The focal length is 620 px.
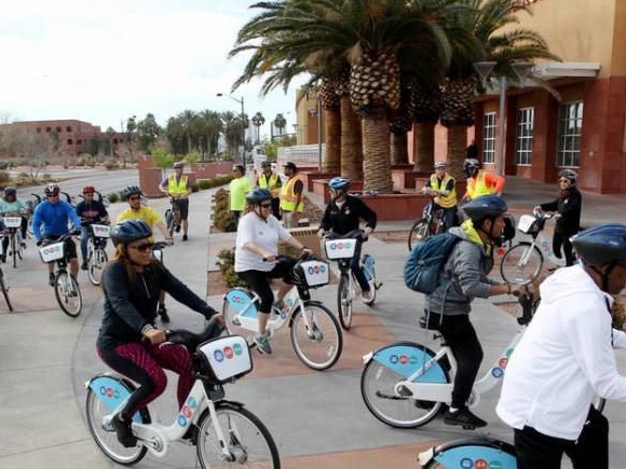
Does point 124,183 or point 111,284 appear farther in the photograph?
point 124,183

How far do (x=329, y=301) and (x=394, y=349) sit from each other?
4209 millimetres

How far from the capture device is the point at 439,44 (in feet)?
51.4

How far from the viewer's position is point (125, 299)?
390cm

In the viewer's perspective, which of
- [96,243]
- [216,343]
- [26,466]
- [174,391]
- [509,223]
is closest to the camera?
[216,343]

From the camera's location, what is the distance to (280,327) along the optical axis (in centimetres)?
651

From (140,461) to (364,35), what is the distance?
14.7 m

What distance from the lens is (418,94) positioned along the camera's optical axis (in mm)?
23013

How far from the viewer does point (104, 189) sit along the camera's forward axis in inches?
1545

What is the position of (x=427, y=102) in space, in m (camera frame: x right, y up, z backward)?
(4.12, 4.72, -22.80)

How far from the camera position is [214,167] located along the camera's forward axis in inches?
1954

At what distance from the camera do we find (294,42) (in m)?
17.2

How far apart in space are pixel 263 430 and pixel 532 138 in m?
27.1

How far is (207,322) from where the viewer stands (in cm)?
408

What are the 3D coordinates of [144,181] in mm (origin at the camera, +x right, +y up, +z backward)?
(-9579, 2969, -35025)

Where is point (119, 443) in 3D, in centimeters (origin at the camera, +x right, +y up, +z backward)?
(-145, -157, -451)

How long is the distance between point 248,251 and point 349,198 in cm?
215

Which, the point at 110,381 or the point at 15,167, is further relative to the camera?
the point at 15,167

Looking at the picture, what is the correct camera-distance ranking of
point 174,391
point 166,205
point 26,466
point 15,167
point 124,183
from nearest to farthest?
point 26,466, point 174,391, point 166,205, point 124,183, point 15,167

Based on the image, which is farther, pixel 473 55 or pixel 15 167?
pixel 15 167

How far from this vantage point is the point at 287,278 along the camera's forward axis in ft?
21.3

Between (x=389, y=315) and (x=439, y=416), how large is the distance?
3116 millimetres

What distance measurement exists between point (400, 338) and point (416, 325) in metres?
0.55
